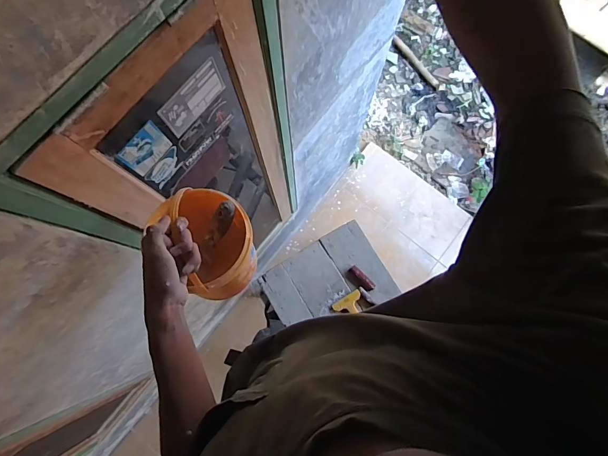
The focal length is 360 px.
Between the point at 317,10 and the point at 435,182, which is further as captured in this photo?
the point at 435,182

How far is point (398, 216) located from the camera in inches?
89.78

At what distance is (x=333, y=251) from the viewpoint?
120.9cm

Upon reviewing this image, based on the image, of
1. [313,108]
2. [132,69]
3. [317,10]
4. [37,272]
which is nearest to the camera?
[132,69]

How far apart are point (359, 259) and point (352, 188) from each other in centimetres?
120.0

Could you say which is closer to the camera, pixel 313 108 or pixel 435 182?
pixel 313 108

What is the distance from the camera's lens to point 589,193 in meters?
0.235

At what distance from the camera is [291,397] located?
1.016 ft

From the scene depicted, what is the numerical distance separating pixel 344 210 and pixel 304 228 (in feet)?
0.933

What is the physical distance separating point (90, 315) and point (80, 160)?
1.407 ft

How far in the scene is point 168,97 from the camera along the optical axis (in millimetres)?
553

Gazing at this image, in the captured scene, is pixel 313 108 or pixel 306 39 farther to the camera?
pixel 313 108

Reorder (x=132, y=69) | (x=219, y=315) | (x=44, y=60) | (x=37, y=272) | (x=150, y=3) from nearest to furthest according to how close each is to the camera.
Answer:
(x=44, y=60), (x=150, y=3), (x=132, y=69), (x=37, y=272), (x=219, y=315)

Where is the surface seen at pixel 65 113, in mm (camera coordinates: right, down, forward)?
(-267, -128, 409)

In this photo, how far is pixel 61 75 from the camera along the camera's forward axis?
1.236 feet

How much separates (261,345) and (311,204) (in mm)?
1554

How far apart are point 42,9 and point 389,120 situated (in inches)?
93.16

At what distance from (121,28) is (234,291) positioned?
16.73 inches

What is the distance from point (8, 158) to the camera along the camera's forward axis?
39.0 centimetres

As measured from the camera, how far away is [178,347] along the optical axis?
438 millimetres

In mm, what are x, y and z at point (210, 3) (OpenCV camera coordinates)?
(-127, -305, 494)

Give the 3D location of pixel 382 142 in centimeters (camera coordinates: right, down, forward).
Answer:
(53.5, -57.5, 244.8)

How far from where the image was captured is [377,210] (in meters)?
2.308
